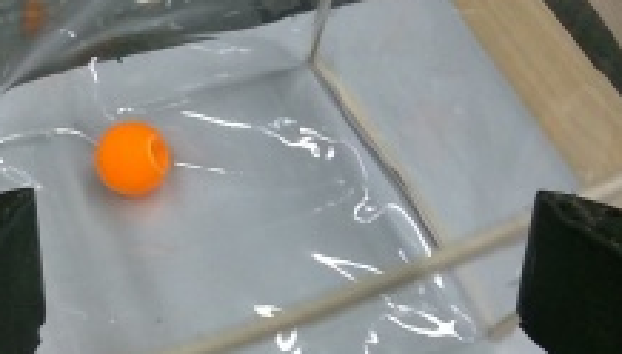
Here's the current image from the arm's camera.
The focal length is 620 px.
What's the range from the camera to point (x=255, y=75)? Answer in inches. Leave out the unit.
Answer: 15.7
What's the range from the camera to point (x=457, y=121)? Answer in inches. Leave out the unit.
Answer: 16.5
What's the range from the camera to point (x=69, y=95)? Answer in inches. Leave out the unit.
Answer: 14.2
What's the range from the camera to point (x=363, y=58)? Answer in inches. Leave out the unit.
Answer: 16.8
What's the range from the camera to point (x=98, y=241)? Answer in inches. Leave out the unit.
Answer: 12.9
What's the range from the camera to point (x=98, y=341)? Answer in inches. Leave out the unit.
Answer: 11.9
